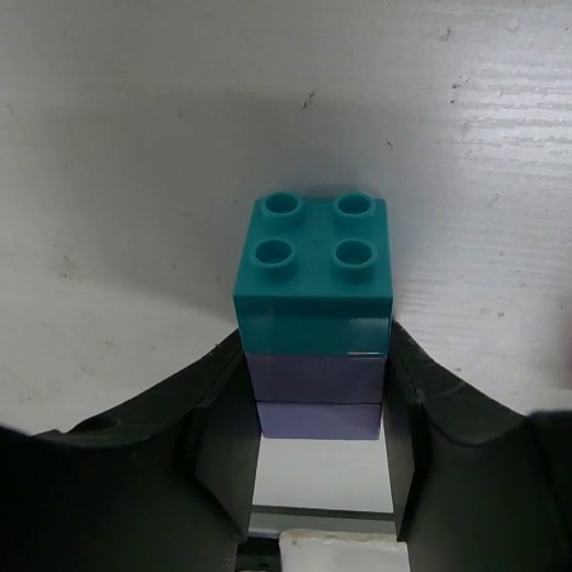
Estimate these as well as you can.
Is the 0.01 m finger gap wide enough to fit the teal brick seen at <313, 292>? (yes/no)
No.
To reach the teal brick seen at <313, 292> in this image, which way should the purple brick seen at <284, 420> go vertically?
Up.
